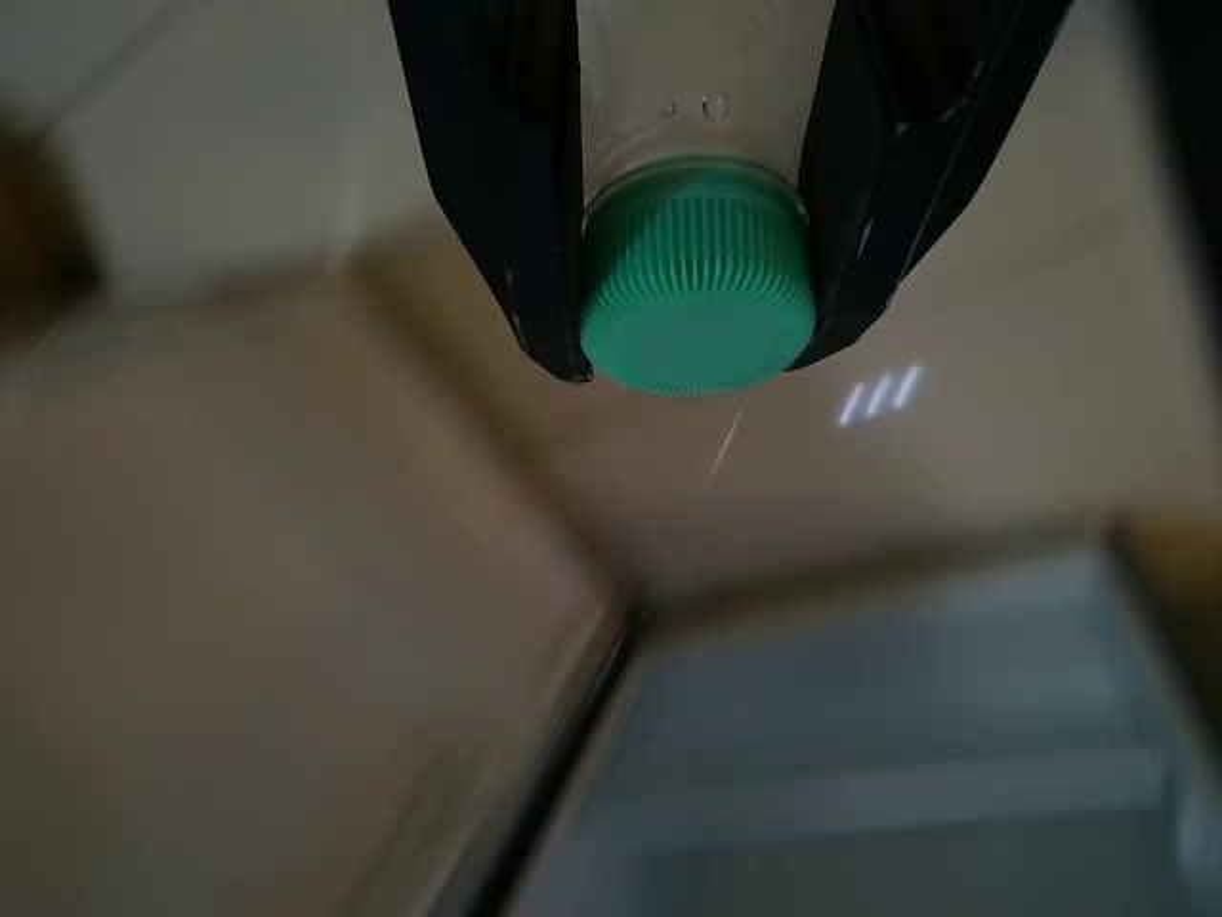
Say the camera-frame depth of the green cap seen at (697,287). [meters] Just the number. 0.08
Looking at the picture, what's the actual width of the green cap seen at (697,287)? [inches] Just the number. 1
